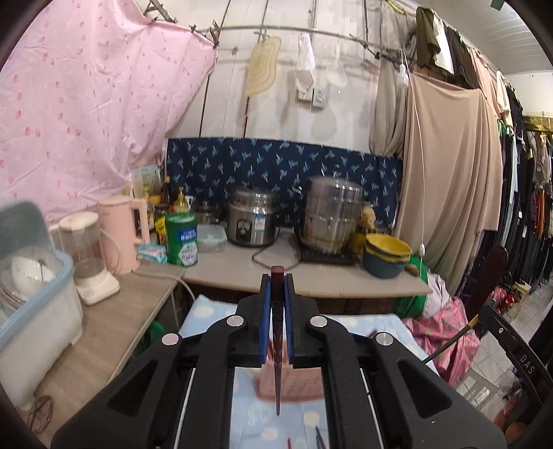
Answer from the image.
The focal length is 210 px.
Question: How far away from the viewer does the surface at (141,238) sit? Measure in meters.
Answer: 0.608 m

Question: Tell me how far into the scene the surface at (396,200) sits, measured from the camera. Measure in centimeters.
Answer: 112.9 cm

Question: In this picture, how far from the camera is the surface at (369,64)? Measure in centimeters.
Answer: 106.0 cm

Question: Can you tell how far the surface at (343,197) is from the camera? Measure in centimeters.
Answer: 83.6 cm

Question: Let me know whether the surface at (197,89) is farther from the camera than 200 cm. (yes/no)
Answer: No

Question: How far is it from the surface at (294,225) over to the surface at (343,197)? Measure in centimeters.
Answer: 50.5 cm

